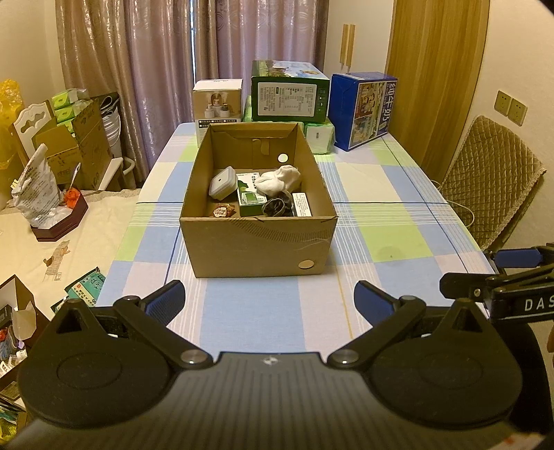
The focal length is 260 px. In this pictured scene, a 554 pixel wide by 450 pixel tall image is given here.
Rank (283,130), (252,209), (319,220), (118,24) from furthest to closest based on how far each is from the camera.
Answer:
1. (118,24)
2. (283,130)
3. (252,209)
4. (319,220)

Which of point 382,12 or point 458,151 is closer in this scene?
point 382,12

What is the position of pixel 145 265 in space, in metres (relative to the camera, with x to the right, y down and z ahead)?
(-0.222, 0.082, 0.417)

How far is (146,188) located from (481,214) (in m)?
1.181

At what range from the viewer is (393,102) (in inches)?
33.04

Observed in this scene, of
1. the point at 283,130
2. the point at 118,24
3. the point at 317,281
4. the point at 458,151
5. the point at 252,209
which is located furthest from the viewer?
the point at 118,24

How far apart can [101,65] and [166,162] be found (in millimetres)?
1349

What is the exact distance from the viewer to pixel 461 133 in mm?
935

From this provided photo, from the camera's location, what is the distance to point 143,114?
4.962ft

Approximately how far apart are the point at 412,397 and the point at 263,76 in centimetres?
66.2

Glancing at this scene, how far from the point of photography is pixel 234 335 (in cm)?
33.9

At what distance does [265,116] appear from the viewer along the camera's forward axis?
647 millimetres

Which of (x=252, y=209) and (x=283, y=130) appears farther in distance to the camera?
(x=283, y=130)

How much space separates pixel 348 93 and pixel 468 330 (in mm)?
711

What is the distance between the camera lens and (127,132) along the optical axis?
153.1 cm

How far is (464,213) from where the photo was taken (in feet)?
2.947

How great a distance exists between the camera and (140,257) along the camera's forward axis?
0.432m

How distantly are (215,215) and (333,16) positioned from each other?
1.380m

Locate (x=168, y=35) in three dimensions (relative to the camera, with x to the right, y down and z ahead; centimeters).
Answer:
(-62.5, -112.4, 119.3)

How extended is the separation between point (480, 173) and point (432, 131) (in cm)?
28.4

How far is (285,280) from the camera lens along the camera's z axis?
413mm

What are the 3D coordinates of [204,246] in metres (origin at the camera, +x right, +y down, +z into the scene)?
(-0.092, 0.038, 0.355)

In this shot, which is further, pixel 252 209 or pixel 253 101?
pixel 253 101
